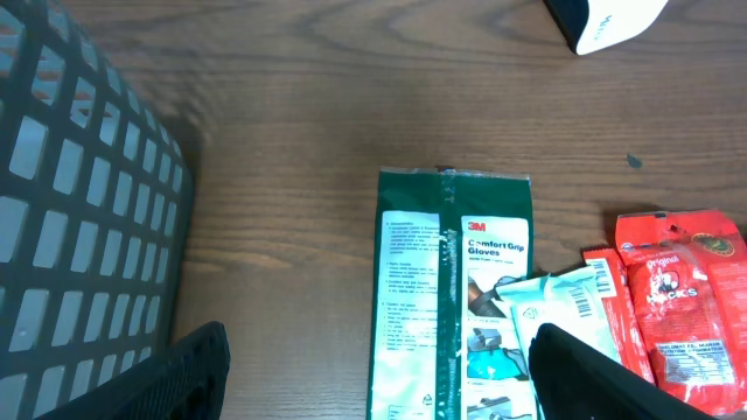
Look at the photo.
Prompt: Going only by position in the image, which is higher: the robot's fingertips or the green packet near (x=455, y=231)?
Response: The green packet near (x=455, y=231) is higher in the image.

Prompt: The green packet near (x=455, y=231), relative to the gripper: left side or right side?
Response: Confirmed: right.

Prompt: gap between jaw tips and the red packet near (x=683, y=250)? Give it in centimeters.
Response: It's 32.3 cm.

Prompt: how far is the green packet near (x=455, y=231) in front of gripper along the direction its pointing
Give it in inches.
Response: Looks like 8.5 in.

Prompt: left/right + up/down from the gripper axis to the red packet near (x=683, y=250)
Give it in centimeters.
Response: The gripper should go 24.8 cm to the right and 9.0 cm down.

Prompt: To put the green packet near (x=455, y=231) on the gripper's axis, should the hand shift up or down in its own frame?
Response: Go down.

